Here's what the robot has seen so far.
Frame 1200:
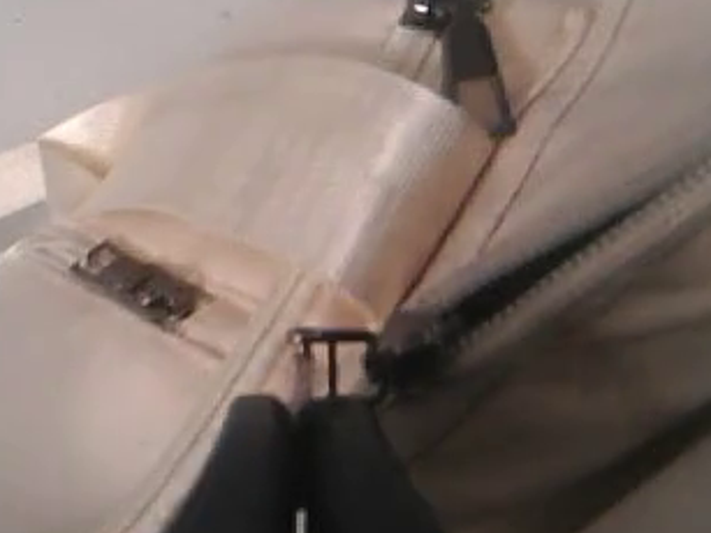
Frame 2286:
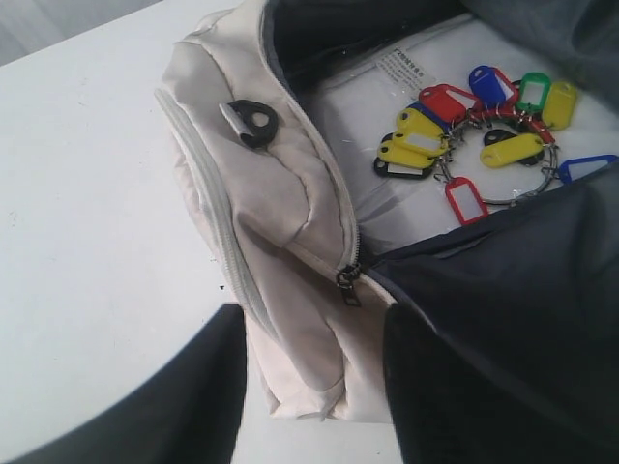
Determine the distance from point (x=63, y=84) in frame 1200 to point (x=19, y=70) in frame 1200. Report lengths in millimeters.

15 millimetres

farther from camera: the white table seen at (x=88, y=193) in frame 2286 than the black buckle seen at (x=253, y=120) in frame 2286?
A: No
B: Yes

B

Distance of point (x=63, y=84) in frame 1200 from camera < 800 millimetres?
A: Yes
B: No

A

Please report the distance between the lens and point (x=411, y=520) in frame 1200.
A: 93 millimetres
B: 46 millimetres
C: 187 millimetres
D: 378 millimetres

A

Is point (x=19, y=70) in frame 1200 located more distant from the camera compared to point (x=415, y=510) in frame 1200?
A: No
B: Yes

B

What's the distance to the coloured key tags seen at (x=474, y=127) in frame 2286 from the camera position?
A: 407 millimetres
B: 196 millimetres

A

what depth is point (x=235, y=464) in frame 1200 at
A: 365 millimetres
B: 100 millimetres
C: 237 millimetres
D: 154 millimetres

B

